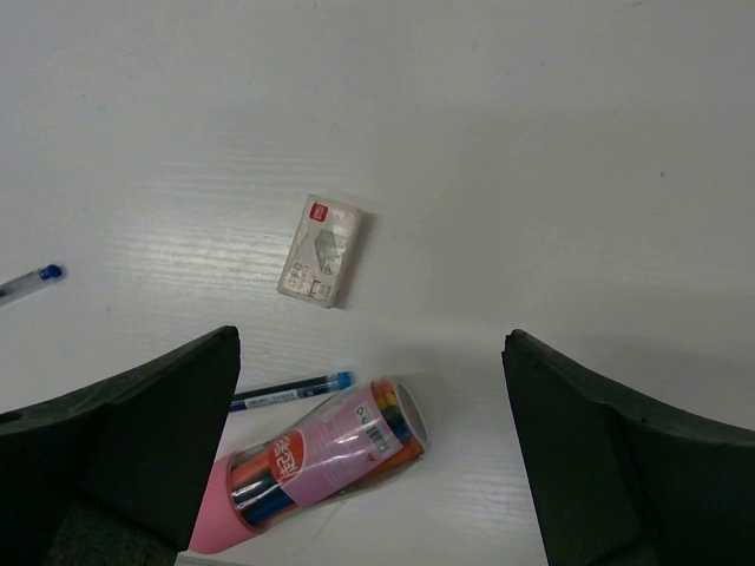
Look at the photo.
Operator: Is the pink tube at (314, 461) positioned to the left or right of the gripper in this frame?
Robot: Left for the pink tube at (314, 461).
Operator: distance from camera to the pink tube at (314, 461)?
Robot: The camera is 20.8 centimetres from the pink tube at (314, 461).
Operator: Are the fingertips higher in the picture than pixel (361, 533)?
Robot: Yes.
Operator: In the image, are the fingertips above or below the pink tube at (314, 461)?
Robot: The fingertips appear above the pink tube at (314, 461) in the image.
